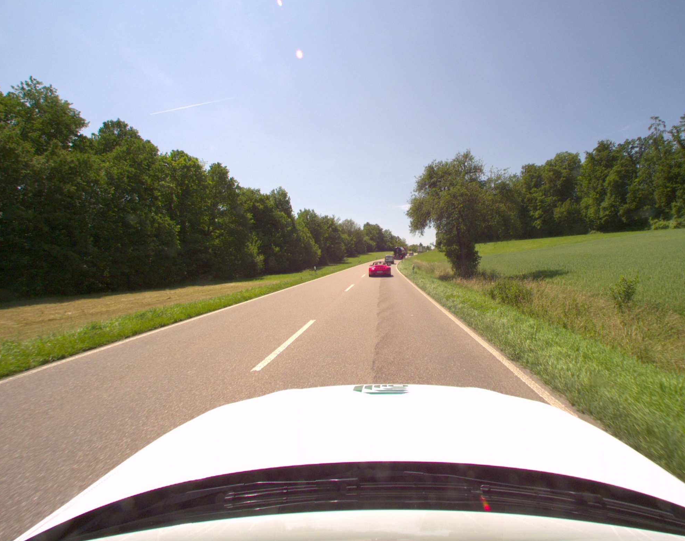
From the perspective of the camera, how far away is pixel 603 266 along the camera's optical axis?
23356mm

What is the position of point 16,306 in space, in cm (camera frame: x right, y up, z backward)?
(-2313, -251, -2690)

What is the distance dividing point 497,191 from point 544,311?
18192mm

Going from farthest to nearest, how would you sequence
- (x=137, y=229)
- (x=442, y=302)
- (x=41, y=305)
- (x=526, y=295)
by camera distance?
(x=137, y=229)
(x=41, y=305)
(x=526, y=295)
(x=442, y=302)

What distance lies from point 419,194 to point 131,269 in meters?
32.9

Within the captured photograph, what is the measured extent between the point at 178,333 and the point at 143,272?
128 feet

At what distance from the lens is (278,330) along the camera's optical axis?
7667mm

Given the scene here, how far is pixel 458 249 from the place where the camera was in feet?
91.6

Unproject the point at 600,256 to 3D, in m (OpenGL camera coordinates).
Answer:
(27.84, 1.50, -33.68)

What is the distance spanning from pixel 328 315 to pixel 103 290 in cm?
3861

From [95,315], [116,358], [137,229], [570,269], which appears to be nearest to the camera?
[116,358]

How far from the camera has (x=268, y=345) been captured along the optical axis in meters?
6.34

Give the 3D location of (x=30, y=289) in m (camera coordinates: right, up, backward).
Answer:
(-26.63, -1.53, -32.25)

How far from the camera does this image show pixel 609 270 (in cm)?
2026

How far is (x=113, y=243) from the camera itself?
37.1 m

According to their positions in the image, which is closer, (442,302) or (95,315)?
(442,302)

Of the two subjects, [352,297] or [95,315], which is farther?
[95,315]

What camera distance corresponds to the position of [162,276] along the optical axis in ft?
145

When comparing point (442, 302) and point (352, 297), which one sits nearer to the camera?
point (442, 302)

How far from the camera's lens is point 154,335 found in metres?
7.87

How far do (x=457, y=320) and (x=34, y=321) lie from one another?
785 inches

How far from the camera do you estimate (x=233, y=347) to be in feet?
21.0

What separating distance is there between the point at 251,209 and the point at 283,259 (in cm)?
1202
